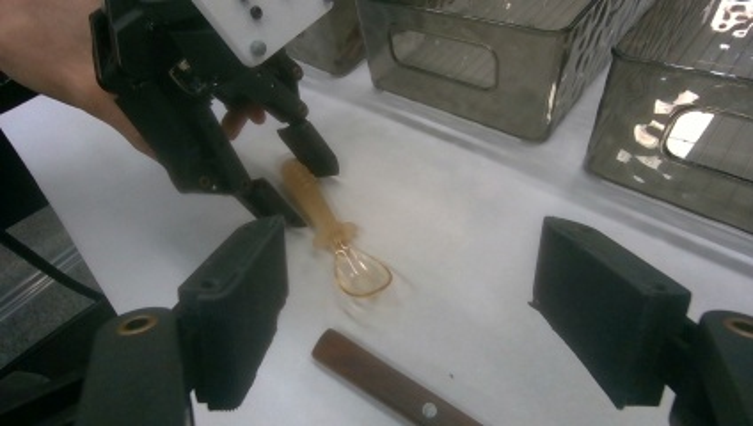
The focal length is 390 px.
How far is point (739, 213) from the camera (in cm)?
18.3
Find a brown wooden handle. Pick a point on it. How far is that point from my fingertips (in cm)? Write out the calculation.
Where the fingertips would meet: at (406, 235), depth ≈ 11.2 cm
Brown wooden handle: at (347, 359), depth ≈ 17.8 cm
Forward = object depth - fingertip depth = 17.8 - 11.2 = 6.6 cm
Right of the fingertips ≈ -2.2 cm
Down from the fingertips ≈ 6.1 cm
Total distance = √(forward² + right² + down²) = √(6.6² + (-2.2)² + 6.1²) = 9.3 cm
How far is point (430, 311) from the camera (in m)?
0.20
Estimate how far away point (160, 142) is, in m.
0.17
